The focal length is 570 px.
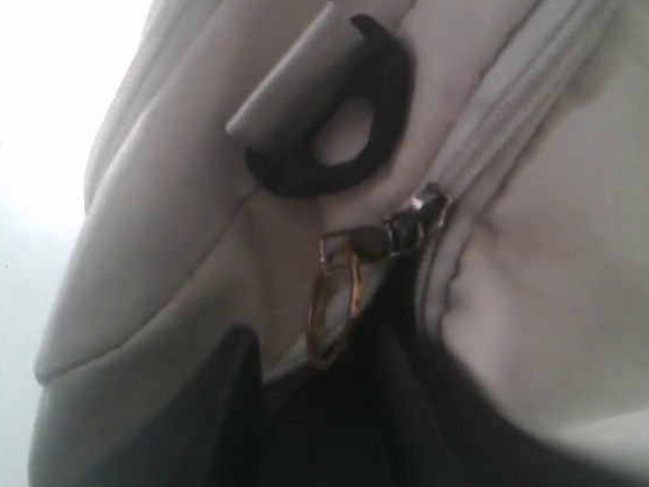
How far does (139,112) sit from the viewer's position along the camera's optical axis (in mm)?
139

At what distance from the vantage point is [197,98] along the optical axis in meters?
0.136

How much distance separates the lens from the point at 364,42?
0.131 m

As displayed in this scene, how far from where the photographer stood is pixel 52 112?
0.568 metres

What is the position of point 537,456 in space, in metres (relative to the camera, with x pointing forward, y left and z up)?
(0.073, -0.026, -0.026)

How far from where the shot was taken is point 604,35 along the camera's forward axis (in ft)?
0.360

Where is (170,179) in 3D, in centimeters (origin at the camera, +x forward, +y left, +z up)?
(13.9, 3.8, 1.6)

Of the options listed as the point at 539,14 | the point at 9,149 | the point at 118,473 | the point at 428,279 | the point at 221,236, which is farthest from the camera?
the point at 9,149

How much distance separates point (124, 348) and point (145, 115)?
57 millimetres

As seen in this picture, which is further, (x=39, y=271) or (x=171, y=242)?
(x=39, y=271)

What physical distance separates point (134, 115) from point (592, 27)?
4.02 inches

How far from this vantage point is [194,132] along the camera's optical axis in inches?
5.45

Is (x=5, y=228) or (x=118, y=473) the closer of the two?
(x=118, y=473)

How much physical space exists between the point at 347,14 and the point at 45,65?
59.2 cm

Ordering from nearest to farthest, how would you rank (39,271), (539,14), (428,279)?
(539,14) → (428,279) → (39,271)

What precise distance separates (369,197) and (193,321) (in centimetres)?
5.5

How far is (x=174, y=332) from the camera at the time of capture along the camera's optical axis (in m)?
0.145

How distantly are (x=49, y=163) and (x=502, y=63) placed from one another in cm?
52.5

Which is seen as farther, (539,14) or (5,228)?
(5,228)

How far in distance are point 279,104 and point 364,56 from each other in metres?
0.023

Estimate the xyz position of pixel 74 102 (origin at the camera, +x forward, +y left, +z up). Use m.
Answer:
(0.545, 0.243, 0.137)

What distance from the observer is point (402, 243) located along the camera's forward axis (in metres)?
0.125

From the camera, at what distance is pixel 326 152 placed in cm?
14.4
